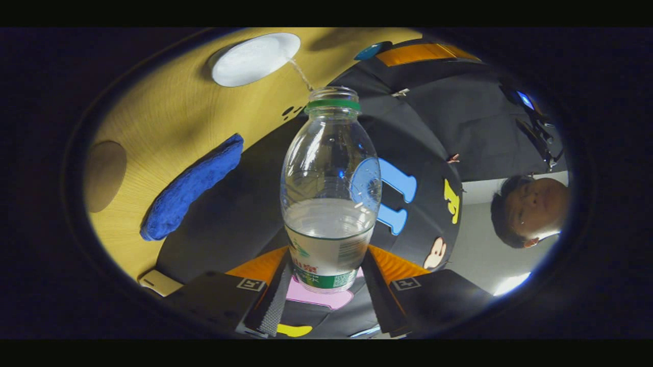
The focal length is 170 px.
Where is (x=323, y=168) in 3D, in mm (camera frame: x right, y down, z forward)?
(0, -18, 87)

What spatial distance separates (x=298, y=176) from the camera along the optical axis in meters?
0.092

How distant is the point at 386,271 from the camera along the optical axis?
9.5cm

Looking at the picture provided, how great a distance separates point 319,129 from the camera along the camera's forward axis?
8.9 cm

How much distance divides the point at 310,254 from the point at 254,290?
0.154 ft

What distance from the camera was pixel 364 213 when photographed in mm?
95

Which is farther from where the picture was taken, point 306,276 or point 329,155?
point 306,276

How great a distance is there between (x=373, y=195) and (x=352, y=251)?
0.043m

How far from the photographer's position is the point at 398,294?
2.56 inches

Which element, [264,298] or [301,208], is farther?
[301,208]

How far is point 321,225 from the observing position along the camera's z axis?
9.4 cm

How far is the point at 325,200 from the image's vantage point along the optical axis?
3.56 inches

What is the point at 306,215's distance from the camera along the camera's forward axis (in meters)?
0.095

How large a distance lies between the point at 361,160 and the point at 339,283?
0.351 ft

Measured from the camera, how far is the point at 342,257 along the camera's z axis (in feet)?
0.342

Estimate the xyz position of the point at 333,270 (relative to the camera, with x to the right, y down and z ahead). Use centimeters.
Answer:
(0.8, 5.7, 11.0)

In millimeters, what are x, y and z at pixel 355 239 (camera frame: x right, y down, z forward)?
(21, 28, 100)

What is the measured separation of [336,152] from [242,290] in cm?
9.7

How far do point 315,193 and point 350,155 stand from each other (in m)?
0.030

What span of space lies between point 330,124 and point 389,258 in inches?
4.43

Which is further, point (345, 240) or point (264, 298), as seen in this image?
point (345, 240)
